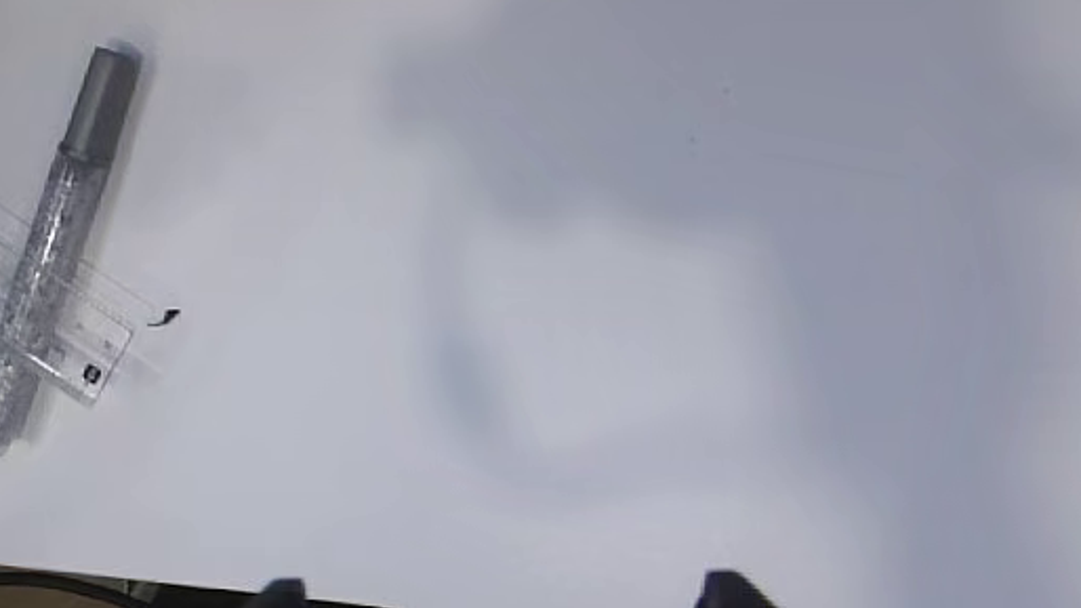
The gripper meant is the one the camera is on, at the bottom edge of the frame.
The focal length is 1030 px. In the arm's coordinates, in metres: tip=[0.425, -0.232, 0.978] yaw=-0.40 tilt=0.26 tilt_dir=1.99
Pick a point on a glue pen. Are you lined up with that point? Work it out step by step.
Glue pen: pixel (83, 163)
Spot straight below the gripper: (606, 319)
Gap right in the picture ≈ -0.154 m
Gap up in the picture ≈ 0.043 m
Picture right, in the arm's axes = (cos(yaw), sin(yaw)) = (cos(-0.40), sin(-0.40)) = (0.921, -0.389)
Picture up, in the arm's axes = (-sin(yaw), cos(yaw)) = (0.389, 0.921)
Move = gap right × picture right + gap up × picture up = -0.154 × (0.921, -0.389) + 0.043 × (0.389, 0.921) = (-0.125, 0.100) m
Goal = tip + move = (0.425, -0.232) + (-0.125, 0.100) = (0.300, -0.132) m
Length of the move = √((-0.125)² + 0.100²) = 0.160 m
Lined up (within 0.02 m)? 0.160 ≥ 0.02, so no
